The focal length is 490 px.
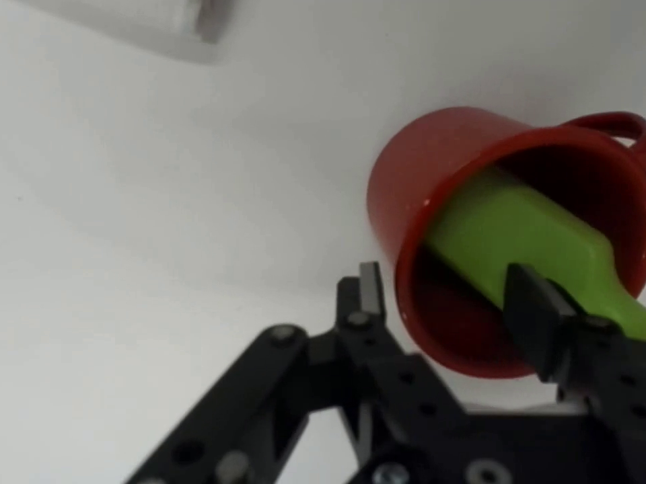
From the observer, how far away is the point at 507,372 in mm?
170

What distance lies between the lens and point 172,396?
0.261 metres

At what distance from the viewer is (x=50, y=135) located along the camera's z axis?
19.8 cm

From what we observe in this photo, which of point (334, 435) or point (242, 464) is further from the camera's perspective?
point (334, 435)

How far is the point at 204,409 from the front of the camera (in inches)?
3.78

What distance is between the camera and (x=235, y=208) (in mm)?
220

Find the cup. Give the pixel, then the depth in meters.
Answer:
(439, 169), 0.149 meters

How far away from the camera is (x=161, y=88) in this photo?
0.639ft

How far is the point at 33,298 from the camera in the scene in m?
0.227

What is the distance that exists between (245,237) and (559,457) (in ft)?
0.549

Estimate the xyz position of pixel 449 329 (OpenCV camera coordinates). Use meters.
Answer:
(0.047, 0.032, 0.180)

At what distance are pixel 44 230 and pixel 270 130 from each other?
0.340ft

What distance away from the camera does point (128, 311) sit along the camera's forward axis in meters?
0.236

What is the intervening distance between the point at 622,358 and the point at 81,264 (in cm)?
20.9

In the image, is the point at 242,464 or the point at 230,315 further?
the point at 230,315

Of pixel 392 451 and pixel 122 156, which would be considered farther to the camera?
pixel 122 156

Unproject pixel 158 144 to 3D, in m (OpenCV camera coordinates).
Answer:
(-0.066, -0.039, 0.204)

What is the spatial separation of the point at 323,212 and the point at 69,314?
125 millimetres
